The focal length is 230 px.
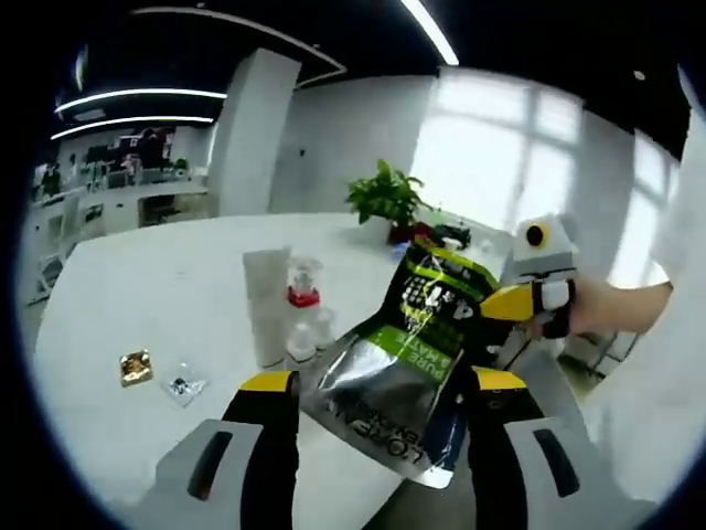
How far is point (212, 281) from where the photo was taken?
1.493 ft

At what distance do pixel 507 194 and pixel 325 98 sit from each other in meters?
2.72

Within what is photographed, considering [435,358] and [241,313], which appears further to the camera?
[241,313]

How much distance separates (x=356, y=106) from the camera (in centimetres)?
242.6

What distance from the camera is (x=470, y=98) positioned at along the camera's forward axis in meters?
1.81

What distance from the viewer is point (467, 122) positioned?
6.271 ft

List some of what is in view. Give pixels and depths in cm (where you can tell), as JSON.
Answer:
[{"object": "red collar", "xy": [303, 290], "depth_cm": 26.8}, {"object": "potted plant", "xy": [387, 200], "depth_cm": 92.3}, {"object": "clear sachet", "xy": [181, 384]}, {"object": "gold sachet", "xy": [135, 367]}, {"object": "white tube", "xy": [267, 304], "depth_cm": 23.4}]

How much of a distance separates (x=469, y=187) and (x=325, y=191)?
1.77m

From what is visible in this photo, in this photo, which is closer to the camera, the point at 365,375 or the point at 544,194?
the point at 365,375

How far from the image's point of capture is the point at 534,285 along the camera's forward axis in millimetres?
154

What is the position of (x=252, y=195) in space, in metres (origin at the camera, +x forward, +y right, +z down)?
(2.500, -1.545, -0.950)

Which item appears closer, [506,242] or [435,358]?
[435,358]

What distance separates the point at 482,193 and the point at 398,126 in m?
1.20

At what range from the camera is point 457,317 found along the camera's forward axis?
151 mm

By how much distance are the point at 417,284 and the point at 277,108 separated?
305.0cm

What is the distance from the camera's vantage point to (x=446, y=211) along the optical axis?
224.9 centimetres

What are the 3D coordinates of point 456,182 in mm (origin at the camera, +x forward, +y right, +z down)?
(2133, 800, -900)

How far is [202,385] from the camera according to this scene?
0.22 m
